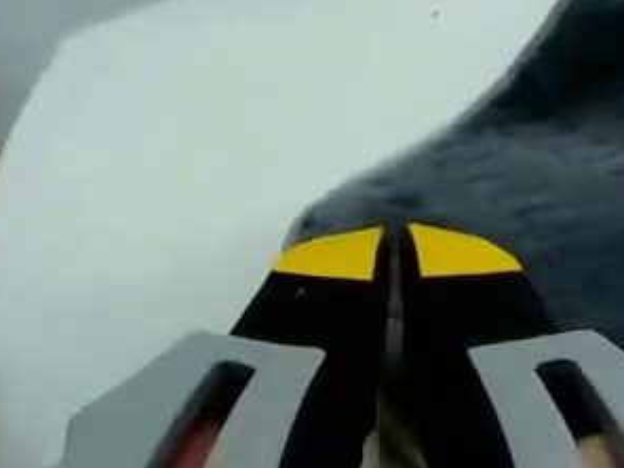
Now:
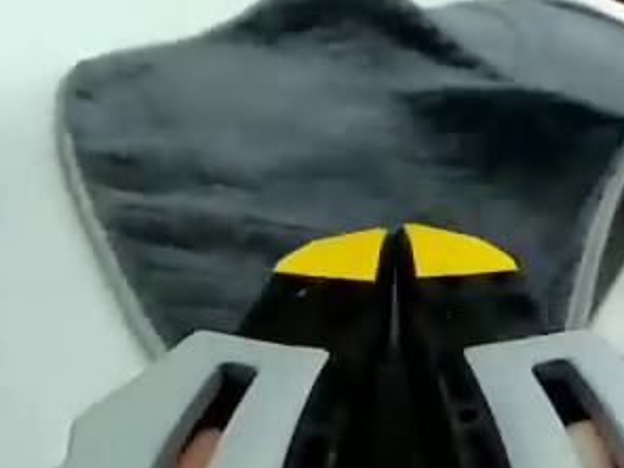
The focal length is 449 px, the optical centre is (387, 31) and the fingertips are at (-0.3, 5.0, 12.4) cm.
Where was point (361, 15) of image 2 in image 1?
out of view
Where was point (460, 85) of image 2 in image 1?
out of view
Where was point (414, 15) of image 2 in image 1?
out of view
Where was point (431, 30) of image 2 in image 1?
out of view
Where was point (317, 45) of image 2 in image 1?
[609, 105]
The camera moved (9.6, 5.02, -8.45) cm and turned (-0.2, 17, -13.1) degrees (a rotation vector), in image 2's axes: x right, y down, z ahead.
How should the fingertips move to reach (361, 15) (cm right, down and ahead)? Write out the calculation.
In image 1: out of view, so can't triangulate
Estimated depth ≈ 34.5 cm
Right of the camera = (x - centre x) × depth / focal length = (361 - 387) × 34.5 / 449 = -2.0 cm
Down from the camera = (y - centre y) × depth / focal length = (15 - 31) × 34.5 / 449 = -1.2 cm
From the fingertips = (right, down, depth) - fingertips = (-2.0, -1.2, 34.5) - (-0.3, 5.0, 12.4) = (-1.7, -6.2, 22.1) cm
Between the fingers? no
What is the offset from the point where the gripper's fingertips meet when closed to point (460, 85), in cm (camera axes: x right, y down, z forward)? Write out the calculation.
In image 1: out of view, so can't triangulate
Estimated depth ≈ 30.9 cm
Right of the camera = (x - centre x) × depth / focal length = (460 - 387) × 30.9 / 449 = 5.0 cm
Down from the camera = (y - centre y) × depth / focal length = (85 - 31) × 30.9 / 449 = 3.7 cm
From the fingertips = (right, down, depth) - fingertips = (5.0, 3.7, 30.9) - (-0.3, 5.0, 12.4) = (5.3, -1.3, 18.5) cm
Between the fingers? no
